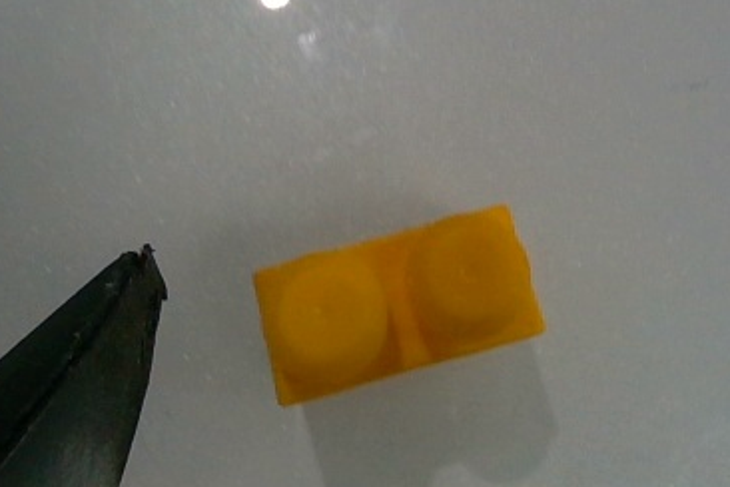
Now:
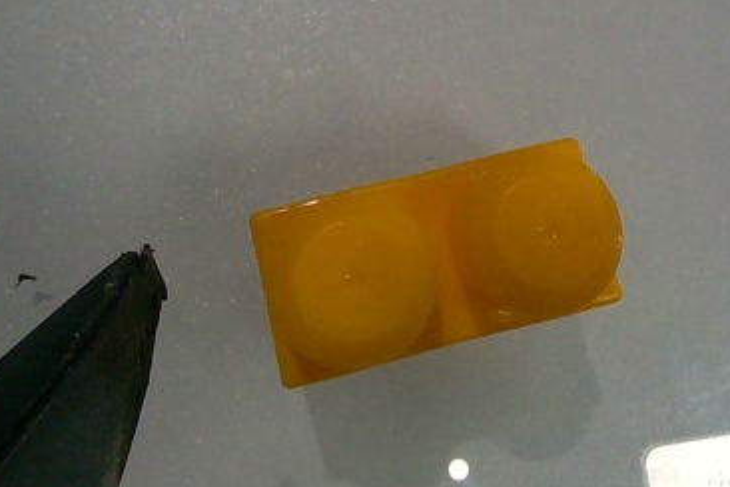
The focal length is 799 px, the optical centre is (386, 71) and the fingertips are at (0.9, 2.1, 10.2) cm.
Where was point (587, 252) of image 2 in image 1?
[499, 288]
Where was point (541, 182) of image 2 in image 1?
[464, 235]
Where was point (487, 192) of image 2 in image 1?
[426, 246]
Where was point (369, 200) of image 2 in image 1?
[341, 256]
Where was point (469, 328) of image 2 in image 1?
[423, 356]
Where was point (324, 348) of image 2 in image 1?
[304, 368]
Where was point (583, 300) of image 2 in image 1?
[499, 327]
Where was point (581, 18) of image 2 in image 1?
[528, 107]
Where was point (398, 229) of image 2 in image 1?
[358, 276]
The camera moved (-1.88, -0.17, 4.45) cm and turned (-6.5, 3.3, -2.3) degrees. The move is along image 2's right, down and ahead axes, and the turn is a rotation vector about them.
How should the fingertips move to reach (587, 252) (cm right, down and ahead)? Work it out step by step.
Match in image 1: (499, 288)
Lens distortion: small
Corrected for the turn = (499, 288) rotated by (6.5, -3.3, 2.3) degrees = (443, 195)
Shift in x = 443 − 587 = -144 px
Pixels from centre = 443 − 386 = 57 px
Depth = (focal length × move right − pixels from centre × move ahead) ÷ shift = (799 × (-1.88) − 57 × 4.45) ÷ (-144) = (-1502.12 − 253.65) ÷ (-144) = -1755.77 ÷ (-144) = 12.2 cm
Right of the camera = (x − centre x) × depth ÷ focal length = (587 − 386) × 12.2 ÷ 799 = 3.1 cm
Down from the camera = (y − centre y) × depth ÷ focal length = (252 − 71) × 12.2 ÷ 799 = 2.8 cm
From the fingertips = (right, down, depth) − fingertips = (3.1, 2.8, 12.2) − (0.9, 2.1, 10.2) = (2.2, 0.7, 2.0) cm
Between the fingers? maybe
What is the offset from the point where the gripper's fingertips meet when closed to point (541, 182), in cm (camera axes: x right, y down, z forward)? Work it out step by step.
Match in image 1: (464, 235)
Lens distortion: small
Corrected for the turn = (464, 235) rotated by (6.5, -3.3, 2.3) degrees = (412, 144)
Shift in x = 412 − 541 = -129 px
Pixels from centre = 412 − 386 = 26 px
Depth = (focal length × move right − pixels from centre × move ahead) ÷ shift = (799 × (-1.88) − 26 × 4.45) ÷ (-129) = (-1502.12 − 115.7) ÷ (-129) = -1617.82 ÷ (-129) = 12.5 cm
Right of the camera = (x − centre x) × depth ÷ focal length = (541 − 386) × 12.5 ÷ 799 = 2.4 cm
Down from the camera = (y − centre y) × depth ÷ focal length = (182 − 71) × 12.5 ÷ 799 = 1.7 cm
From the fingertips = (right, down, depth) − fingertips = (2.4, 1.7, 12.5) − (0.9, 2.1, 10.2) = (1.5, -0.4, 2.3) cm
Between the fingers? no
